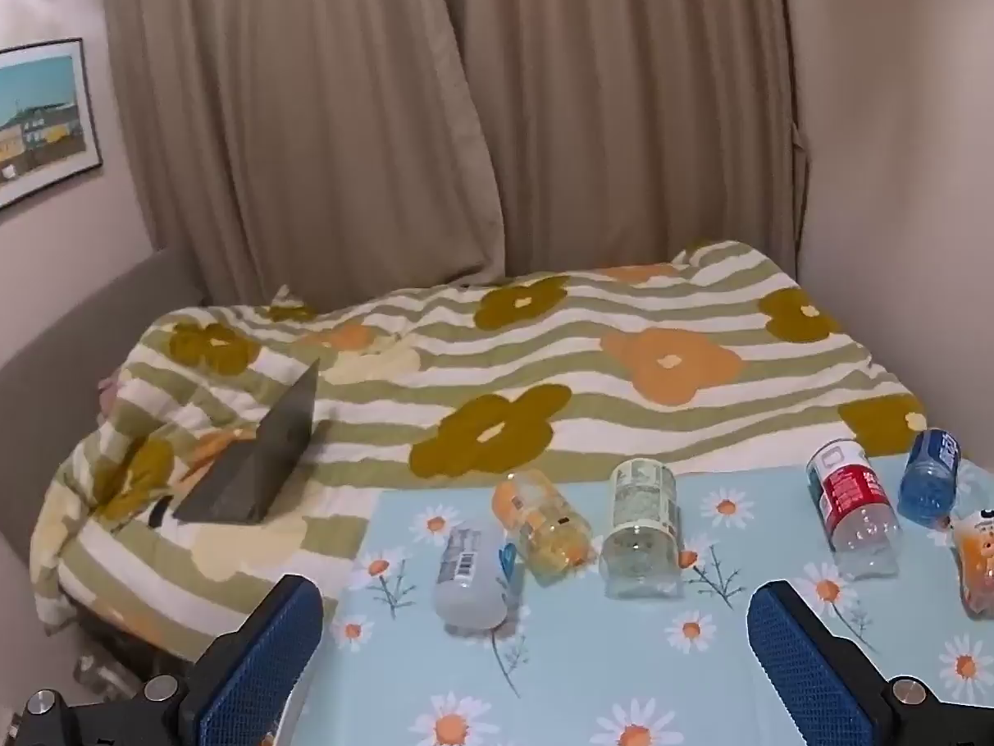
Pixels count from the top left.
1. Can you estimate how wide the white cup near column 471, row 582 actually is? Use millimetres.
52 millimetres.
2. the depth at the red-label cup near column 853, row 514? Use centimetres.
36.6 centimetres.
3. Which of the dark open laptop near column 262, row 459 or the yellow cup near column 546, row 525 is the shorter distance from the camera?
The yellow cup.
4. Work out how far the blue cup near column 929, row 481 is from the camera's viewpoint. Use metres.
0.376 metres.
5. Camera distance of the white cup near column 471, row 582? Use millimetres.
365 millimetres.
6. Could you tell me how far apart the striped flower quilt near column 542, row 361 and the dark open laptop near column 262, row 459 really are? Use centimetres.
58.6 centimetres.
